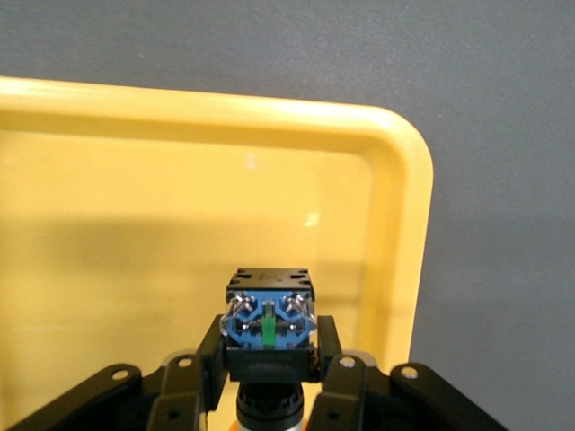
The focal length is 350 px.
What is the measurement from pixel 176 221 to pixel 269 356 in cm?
10.4

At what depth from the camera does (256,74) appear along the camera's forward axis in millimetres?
193

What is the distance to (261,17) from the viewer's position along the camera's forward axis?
188mm

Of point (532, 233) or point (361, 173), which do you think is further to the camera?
point (532, 233)

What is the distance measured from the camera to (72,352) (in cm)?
20.7

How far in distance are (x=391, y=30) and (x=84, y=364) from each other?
0.267 m

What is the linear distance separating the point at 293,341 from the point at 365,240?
0.100 meters

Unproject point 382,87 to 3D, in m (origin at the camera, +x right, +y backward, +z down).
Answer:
(0.053, -0.200, -0.075)

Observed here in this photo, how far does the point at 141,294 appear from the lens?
0.205 meters

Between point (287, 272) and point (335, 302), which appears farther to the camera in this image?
point (335, 302)

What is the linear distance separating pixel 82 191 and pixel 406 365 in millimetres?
184

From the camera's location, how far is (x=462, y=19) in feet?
0.647

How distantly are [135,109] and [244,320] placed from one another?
4.43 inches

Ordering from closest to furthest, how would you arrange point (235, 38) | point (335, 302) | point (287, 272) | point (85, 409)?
point (85, 409) < point (287, 272) < point (235, 38) < point (335, 302)

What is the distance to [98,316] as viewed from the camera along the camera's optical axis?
205 millimetres

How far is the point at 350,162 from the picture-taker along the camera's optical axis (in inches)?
8.04

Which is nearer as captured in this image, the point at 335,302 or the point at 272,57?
the point at 272,57

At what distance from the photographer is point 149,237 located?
0.200 m

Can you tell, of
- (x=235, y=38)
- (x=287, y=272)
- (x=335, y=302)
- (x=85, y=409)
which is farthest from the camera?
(x=335, y=302)

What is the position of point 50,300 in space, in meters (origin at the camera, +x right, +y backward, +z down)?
(-0.139, -0.200, 0.049)

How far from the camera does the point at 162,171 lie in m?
0.195

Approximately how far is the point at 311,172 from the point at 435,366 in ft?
0.526

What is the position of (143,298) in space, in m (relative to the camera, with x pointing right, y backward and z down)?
(-0.087, -0.206, 0.049)
